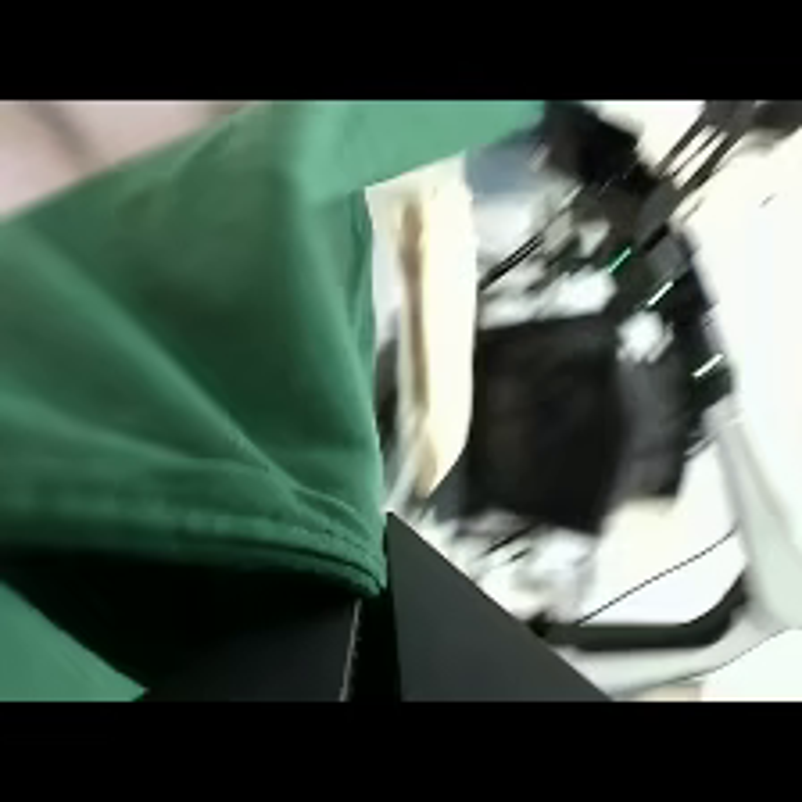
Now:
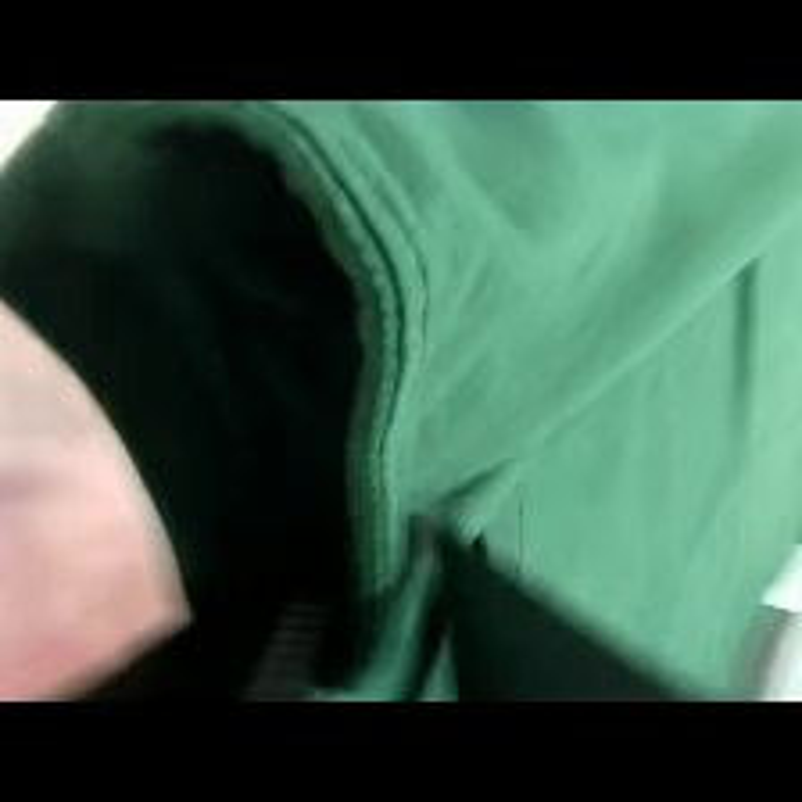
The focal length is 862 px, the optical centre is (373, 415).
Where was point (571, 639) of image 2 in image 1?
on the gripper
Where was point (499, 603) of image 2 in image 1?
on the gripper
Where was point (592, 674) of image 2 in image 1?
on the gripper
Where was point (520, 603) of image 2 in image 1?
on the gripper
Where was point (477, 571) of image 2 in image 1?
on the gripper
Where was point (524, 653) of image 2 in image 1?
on the gripper
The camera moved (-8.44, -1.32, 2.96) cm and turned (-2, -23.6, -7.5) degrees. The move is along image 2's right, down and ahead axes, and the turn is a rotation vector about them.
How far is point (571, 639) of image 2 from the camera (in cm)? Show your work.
Match in image 1: it moves with the camera, so can't triangulate
Estimated depth ≈ 11.8 cm
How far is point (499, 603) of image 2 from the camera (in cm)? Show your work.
Match in image 1: it moves with the camera, so can't triangulate
Estimated depth ≈ 12.9 cm
